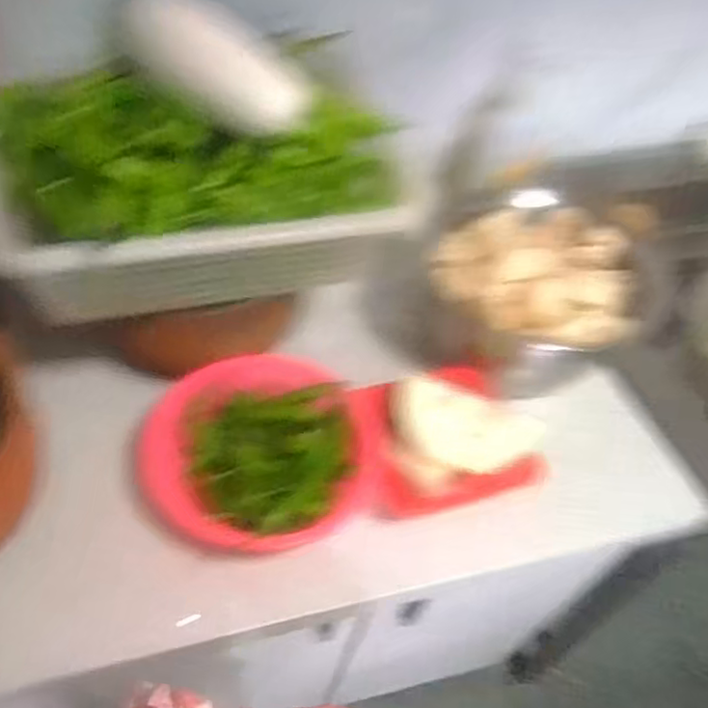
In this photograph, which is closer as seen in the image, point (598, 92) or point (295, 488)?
point (295, 488)

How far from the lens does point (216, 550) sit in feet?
2.27

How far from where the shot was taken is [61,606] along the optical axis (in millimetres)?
616

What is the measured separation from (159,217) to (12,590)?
1.340 ft

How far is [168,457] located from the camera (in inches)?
27.25

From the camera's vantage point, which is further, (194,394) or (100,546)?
(194,394)

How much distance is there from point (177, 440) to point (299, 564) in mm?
204

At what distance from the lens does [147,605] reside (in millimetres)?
659

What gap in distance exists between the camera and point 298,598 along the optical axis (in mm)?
719

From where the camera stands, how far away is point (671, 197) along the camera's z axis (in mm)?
1297

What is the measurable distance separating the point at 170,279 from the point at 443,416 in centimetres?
33.2

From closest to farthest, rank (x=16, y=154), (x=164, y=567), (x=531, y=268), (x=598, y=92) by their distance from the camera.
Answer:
(x=16, y=154), (x=164, y=567), (x=531, y=268), (x=598, y=92)

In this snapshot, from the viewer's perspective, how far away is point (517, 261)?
36.24 inches

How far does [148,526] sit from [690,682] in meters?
1.52

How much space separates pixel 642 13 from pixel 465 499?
33.65 inches

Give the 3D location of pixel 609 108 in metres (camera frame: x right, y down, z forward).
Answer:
(0.417, -0.401, 1.252)

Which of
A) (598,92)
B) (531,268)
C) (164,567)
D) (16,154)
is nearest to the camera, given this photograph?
(16,154)

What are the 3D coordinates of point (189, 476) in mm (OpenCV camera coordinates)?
(-189, 140, 696)

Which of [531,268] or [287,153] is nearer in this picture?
[287,153]

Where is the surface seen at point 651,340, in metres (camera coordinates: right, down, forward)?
(0.455, -0.007, 1.109)

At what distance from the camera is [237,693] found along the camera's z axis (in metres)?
0.91

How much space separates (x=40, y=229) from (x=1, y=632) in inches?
16.10

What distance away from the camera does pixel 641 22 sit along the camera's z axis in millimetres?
1177
